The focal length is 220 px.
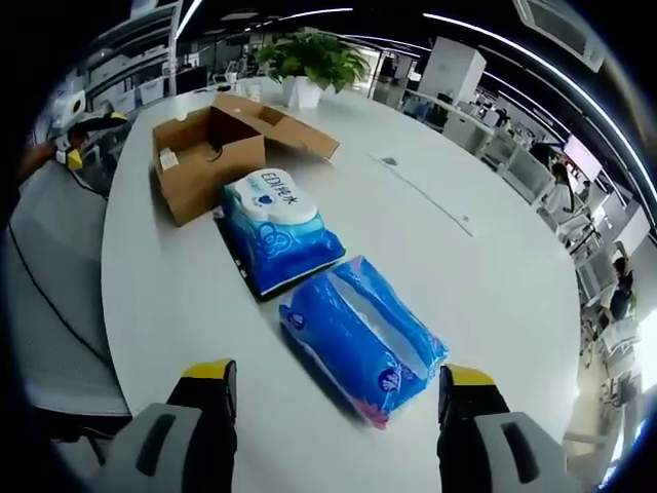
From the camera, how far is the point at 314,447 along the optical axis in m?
0.140

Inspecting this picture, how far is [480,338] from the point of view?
9.12 inches

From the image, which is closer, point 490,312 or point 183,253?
point 183,253

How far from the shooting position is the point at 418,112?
129.27 inches

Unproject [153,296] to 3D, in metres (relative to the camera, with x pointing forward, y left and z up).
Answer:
(0.182, 0.215, -0.036)

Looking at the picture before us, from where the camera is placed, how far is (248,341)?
0.609 ft

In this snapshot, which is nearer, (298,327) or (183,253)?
(298,327)

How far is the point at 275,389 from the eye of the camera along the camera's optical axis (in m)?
0.165

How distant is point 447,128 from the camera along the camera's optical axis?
2358 millimetres

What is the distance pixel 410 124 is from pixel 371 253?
0.776m

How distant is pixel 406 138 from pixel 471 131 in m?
2.580

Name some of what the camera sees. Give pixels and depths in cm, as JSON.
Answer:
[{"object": "table", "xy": [431, 236], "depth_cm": 32.2}, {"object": "tissue pack", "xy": [361, 338], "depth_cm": 14.9}]

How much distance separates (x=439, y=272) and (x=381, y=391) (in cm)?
20.3

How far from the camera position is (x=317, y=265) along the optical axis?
0.709 ft

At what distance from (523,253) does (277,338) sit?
0.536 meters

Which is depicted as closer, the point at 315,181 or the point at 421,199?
the point at 315,181

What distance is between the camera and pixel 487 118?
324.2 cm

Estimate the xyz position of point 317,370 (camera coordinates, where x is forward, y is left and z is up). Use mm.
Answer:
(183, 19, -97)
